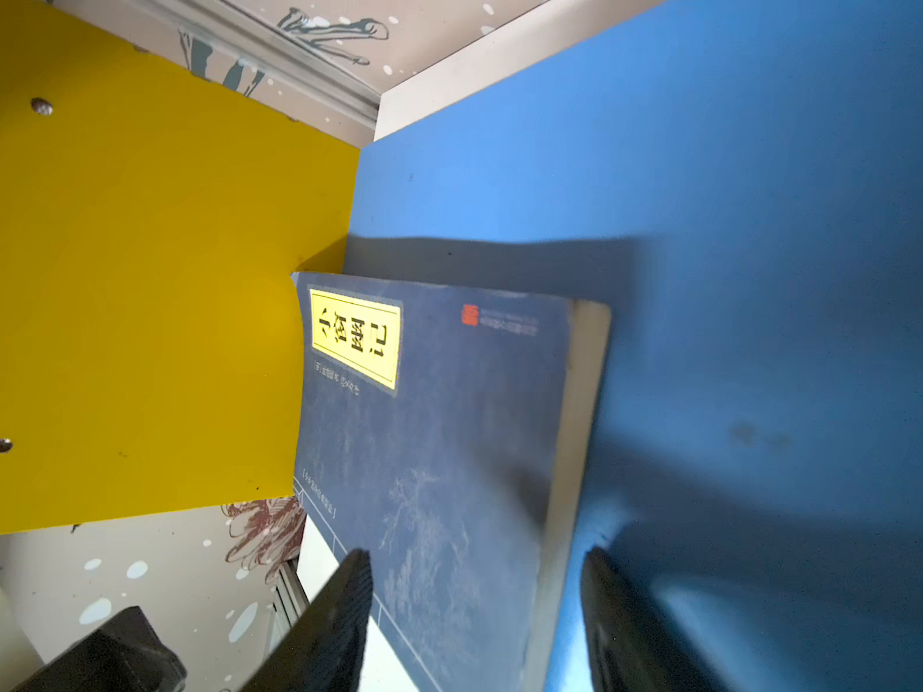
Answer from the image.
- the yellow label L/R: left
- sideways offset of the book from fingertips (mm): 6 to the left
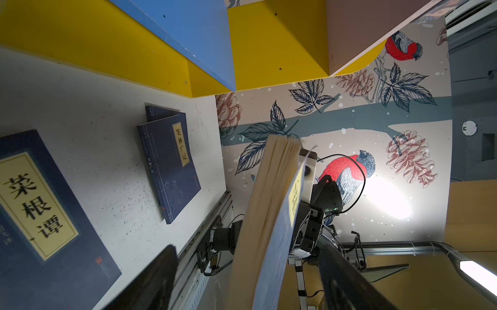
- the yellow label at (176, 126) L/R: left
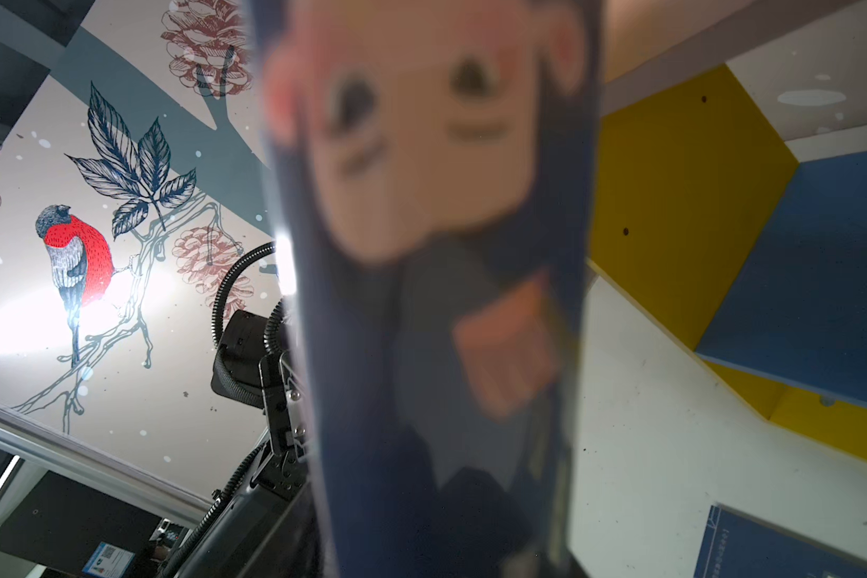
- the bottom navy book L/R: right
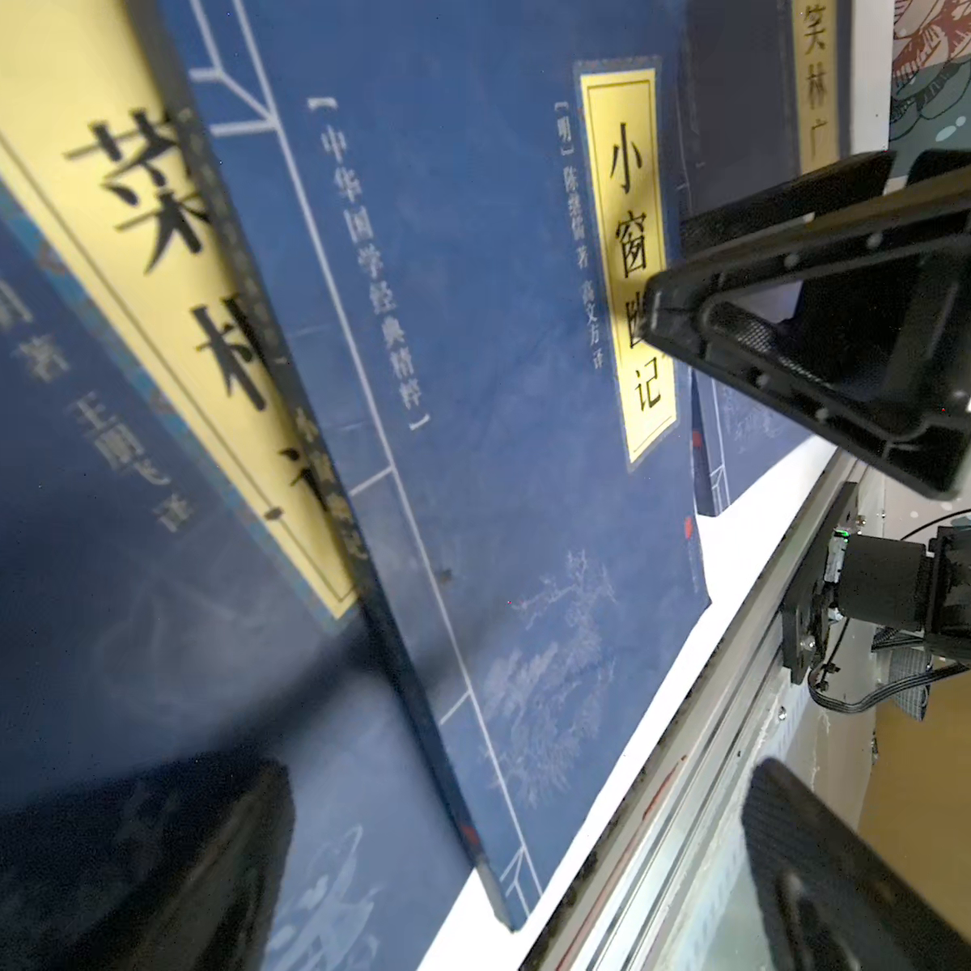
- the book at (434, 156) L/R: left
